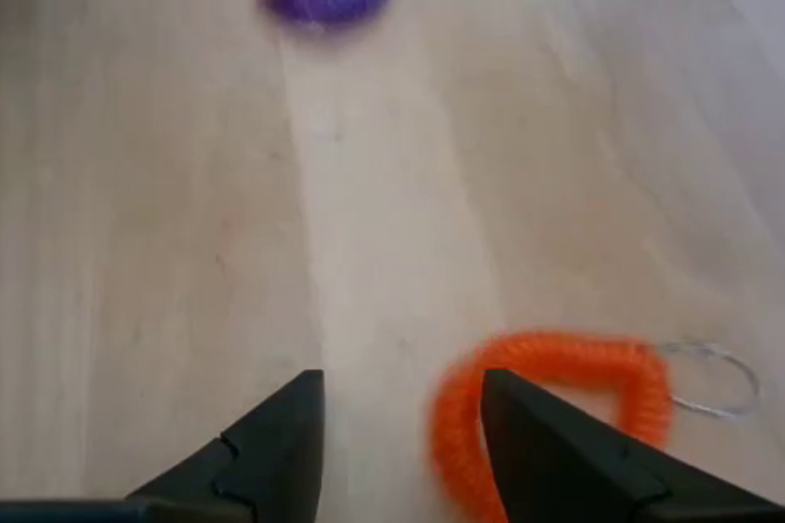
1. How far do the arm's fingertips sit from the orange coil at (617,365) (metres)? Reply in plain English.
The orange coil at (617,365) sits 0.055 m from the gripper's fingertips.
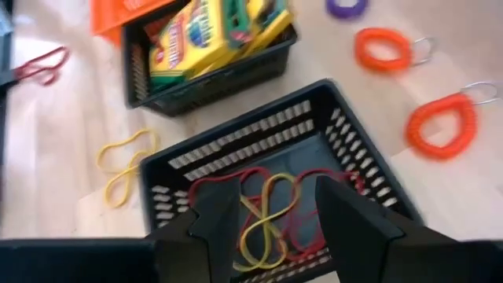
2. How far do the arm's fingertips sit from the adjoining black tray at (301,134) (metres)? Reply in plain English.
The adjoining black tray at (301,134) sits 0.111 m from the gripper's fingertips.
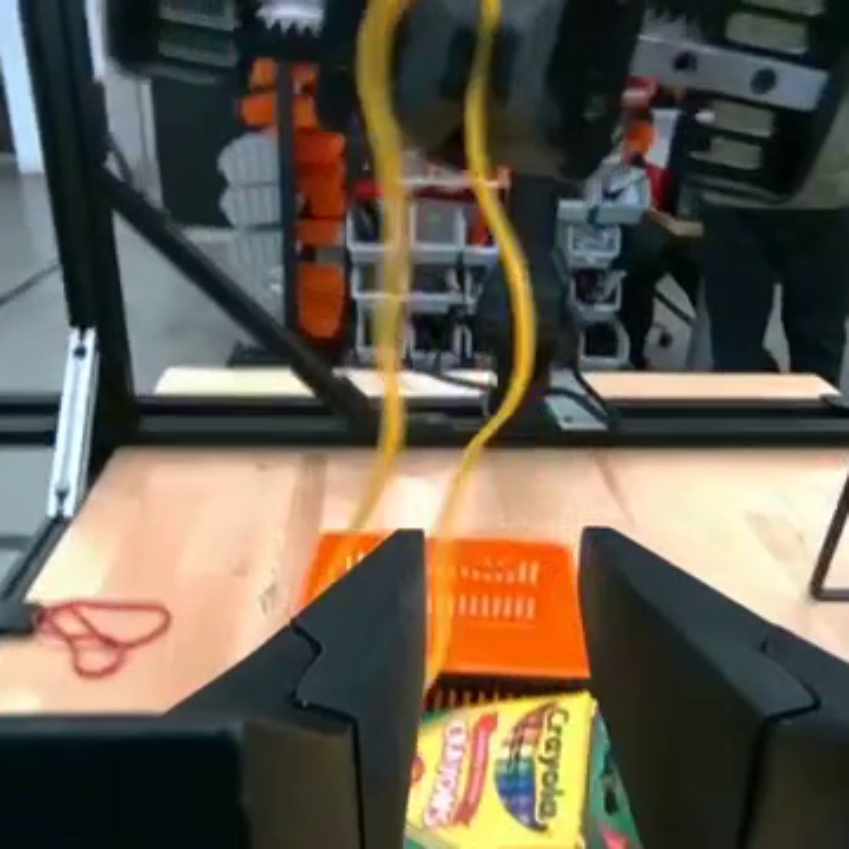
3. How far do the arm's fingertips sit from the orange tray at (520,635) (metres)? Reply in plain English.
The orange tray at (520,635) sits 0.328 m from the gripper's fingertips.
